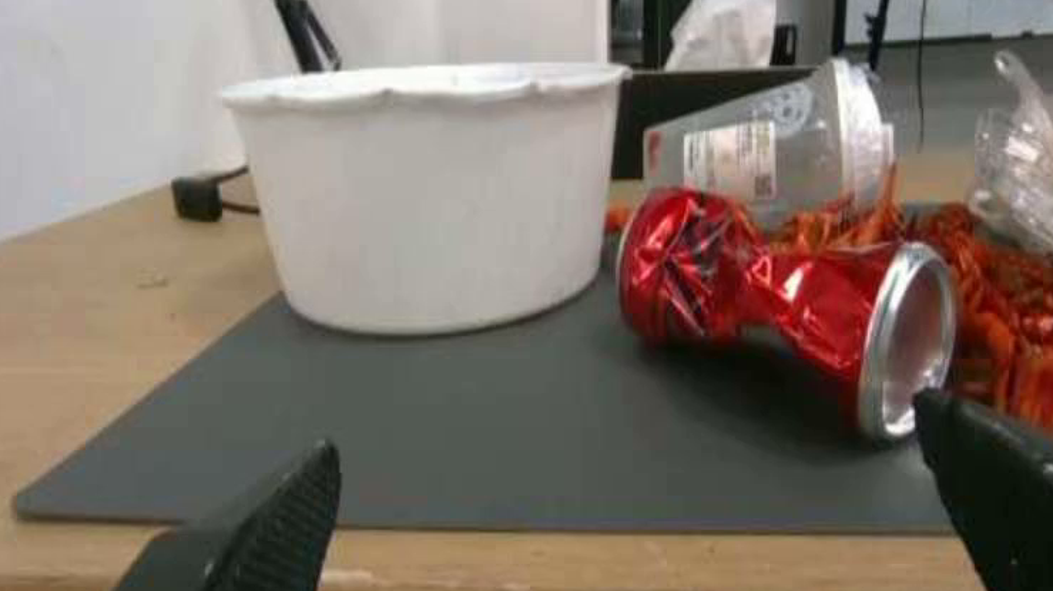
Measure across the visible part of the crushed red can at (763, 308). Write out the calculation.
Physical size ≈ 13.1 cm
Edges: (617, 274), (951, 353)
Size in pixels = √((951 − 617)² + (353 − 274)²) = 343 px
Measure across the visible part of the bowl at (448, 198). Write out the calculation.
Physical size ≈ 17.5 cm
Edges: (262, 207), (606, 192)
Size in pixels = √((606 − 262)² + (207 − 192)²) = 344 px
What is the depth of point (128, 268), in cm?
48.6
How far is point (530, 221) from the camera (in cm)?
33.7
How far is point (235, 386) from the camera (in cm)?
30.7
